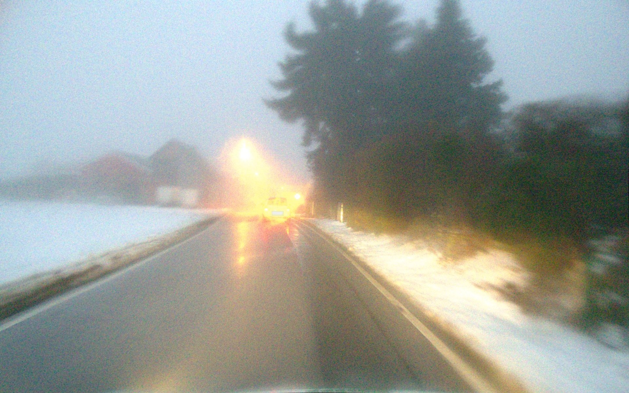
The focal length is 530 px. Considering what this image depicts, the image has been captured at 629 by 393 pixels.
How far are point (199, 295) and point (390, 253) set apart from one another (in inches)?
274

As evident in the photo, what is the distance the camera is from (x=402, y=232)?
1413 centimetres

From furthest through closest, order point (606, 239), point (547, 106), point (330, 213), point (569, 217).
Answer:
point (330, 213)
point (547, 106)
point (569, 217)
point (606, 239)

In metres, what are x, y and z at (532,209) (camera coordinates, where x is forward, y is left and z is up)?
(7.72, -3.11, -0.23)

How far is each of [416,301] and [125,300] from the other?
426 cm

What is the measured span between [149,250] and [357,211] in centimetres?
850

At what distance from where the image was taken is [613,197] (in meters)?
8.76

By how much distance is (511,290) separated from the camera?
823 centimetres

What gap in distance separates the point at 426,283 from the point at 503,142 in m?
2.89

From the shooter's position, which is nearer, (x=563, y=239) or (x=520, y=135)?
(x=563, y=239)

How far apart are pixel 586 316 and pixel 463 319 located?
1803mm

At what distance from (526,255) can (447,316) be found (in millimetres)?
1854

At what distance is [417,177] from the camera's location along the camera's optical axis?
13557 millimetres

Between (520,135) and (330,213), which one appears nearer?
(520,135)

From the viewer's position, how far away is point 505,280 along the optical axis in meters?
8.66

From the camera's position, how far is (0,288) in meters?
8.06

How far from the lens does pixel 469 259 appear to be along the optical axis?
10.5 m

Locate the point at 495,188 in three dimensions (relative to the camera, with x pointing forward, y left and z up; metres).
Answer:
(8.13, -2.71, 0.06)

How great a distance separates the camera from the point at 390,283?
9433 millimetres

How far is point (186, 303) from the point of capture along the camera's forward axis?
7.41 meters

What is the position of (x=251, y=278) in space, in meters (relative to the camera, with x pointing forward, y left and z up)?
(9.54, 1.22, -1.47)

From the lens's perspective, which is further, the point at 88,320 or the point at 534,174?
the point at 534,174

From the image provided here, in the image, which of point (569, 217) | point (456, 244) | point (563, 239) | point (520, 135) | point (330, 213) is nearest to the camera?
point (563, 239)
